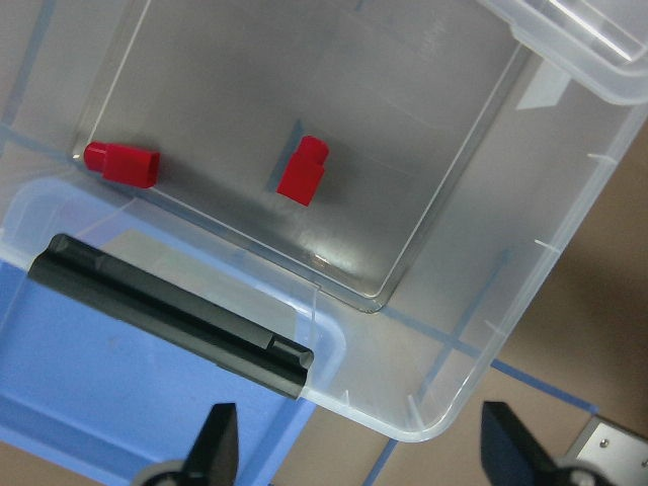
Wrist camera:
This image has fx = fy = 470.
Is it more than 30 cm from the camera to the point at (x=137, y=210)?
1. No
2. Yes
2
Where along the depth axis is the point at (x=582, y=387), counting from the camera?
1. 119 cm
2. 51 cm
3. 78 cm
4. 182 cm
2
Checking: how far is the point at (x=56, y=396) from my camera right now?
1. 97 cm
2. 48 cm
3. 24 cm
2
The point at (x=394, y=176) or the point at (x=230, y=444): which one is farther away from the camera?
1. the point at (x=230, y=444)
2. the point at (x=394, y=176)
2
